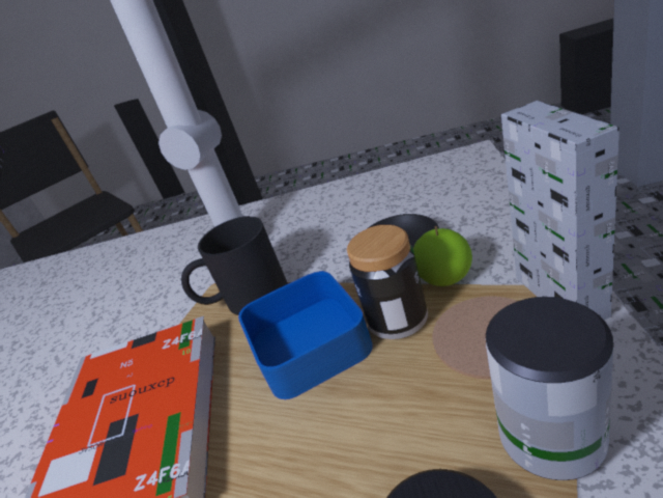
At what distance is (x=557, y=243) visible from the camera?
40.8 cm

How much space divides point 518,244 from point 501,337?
195 millimetres

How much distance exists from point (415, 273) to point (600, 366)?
0.201 metres

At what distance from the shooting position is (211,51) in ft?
8.835

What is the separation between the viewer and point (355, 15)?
2.547 metres

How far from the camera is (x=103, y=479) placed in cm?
40.1

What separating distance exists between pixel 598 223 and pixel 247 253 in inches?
13.80

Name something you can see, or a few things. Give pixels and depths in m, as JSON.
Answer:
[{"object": "box", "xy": [563, 202], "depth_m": 0.378}, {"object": "can", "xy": [551, 385], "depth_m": 0.278}, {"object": "mug", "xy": [237, 266], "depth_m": 0.549}, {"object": "jar", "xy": [387, 281], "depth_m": 0.440}]

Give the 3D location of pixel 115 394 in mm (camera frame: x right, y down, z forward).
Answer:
(-218, 147, 485)

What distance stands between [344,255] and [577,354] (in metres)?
0.385

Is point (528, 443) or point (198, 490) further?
point (198, 490)

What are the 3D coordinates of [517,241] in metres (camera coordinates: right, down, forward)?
(0.185, -0.008, 0.477)

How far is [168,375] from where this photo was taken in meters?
0.487

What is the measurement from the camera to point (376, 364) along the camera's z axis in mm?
467

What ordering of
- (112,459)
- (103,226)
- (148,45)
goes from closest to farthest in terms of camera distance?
1. (112,459)
2. (148,45)
3. (103,226)

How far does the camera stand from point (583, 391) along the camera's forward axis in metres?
0.280

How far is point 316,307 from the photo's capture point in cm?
56.1

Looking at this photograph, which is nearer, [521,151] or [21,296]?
[521,151]
